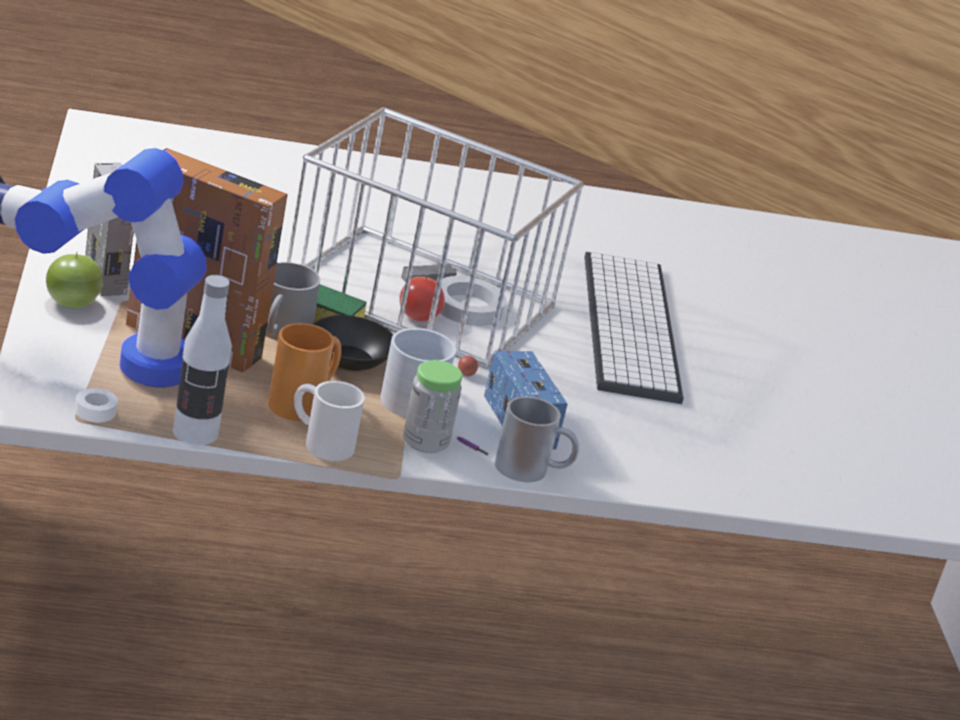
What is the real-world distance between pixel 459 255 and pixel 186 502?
989 mm

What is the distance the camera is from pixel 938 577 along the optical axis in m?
4.228

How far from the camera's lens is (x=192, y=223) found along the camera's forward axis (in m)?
2.738

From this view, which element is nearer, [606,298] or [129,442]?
[129,442]

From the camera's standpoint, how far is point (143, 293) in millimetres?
2669

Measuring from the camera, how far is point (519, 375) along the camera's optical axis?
2.794m

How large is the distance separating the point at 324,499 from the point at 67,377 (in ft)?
4.520

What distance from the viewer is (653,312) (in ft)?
10.402

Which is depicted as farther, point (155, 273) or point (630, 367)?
point (630, 367)

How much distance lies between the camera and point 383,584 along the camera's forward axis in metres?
3.833

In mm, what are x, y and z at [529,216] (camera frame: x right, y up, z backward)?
(85, 246, -3428)

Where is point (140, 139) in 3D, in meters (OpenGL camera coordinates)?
(-0.578, 0.375, -3.396)

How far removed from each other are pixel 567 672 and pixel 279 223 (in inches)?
51.87

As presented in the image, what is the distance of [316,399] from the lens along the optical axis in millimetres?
2630

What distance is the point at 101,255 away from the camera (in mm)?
2893

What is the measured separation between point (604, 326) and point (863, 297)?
1.827ft

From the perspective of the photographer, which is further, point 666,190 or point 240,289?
point 666,190

